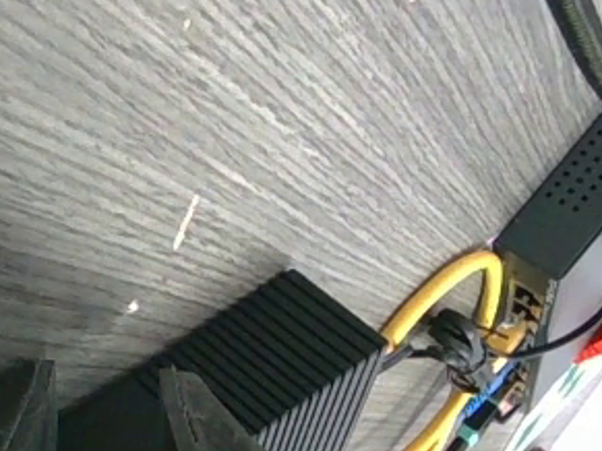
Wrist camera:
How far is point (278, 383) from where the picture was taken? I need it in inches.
7.1 in

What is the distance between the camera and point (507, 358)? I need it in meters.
0.368 m

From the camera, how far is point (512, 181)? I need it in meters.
0.304 m

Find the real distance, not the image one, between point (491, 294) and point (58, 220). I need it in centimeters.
24.1 cm

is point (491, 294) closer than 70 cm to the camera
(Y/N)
Y

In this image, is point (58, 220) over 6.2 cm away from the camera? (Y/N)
Y

